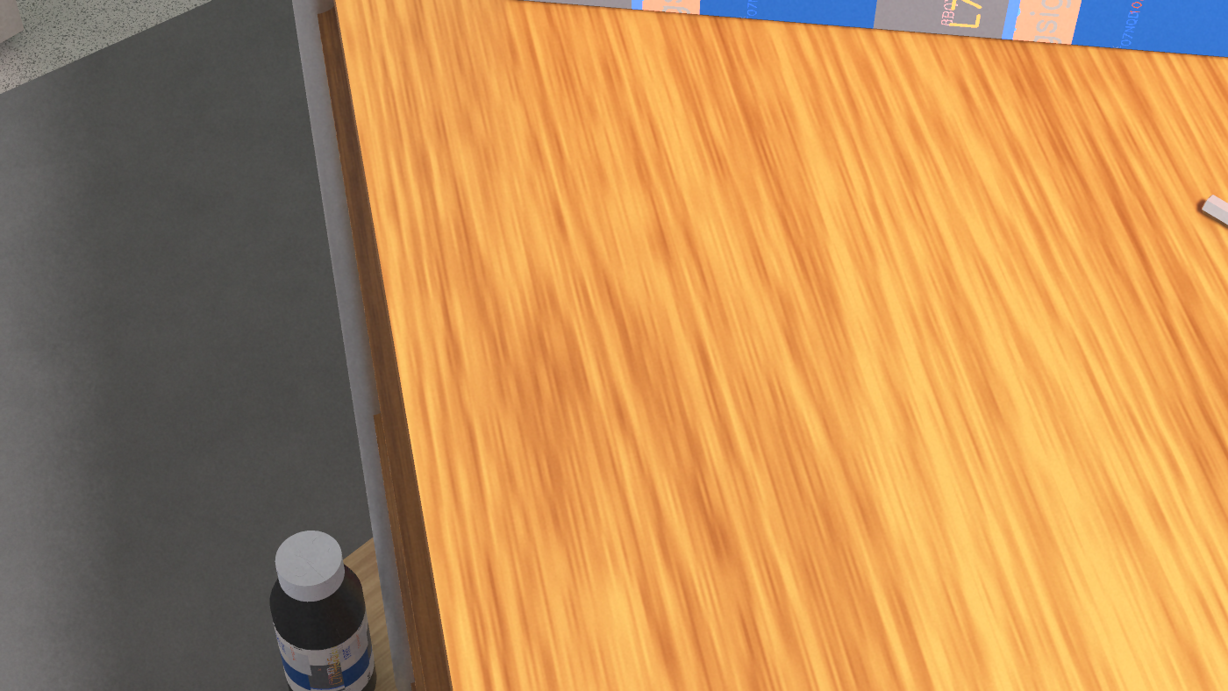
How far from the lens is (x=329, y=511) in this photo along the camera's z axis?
107.0 cm

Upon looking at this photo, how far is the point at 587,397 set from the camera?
11.40 inches

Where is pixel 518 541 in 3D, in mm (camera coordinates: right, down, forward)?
(-13, 26, 274)

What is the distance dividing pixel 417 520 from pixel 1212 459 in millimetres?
286

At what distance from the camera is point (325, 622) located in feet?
3.046

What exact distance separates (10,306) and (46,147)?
0.418 feet

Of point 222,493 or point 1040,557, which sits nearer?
point 1040,557

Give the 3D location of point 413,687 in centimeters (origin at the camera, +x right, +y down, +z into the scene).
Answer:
(-9.7, 16.6, 98.8)

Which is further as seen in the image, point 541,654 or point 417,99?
point 417,99

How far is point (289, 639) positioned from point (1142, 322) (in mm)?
692

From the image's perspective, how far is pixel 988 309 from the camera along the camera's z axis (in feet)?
0.986

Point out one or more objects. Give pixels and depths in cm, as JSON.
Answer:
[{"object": "bottle", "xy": [320, 617], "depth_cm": 92.6}]

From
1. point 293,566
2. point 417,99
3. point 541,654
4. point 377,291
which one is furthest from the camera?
point 293,566

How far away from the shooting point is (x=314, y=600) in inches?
36.19

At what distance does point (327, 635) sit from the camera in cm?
93.2

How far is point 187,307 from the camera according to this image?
45.63 inches

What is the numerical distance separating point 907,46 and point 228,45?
3.335ft

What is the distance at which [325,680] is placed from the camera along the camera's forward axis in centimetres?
96.0
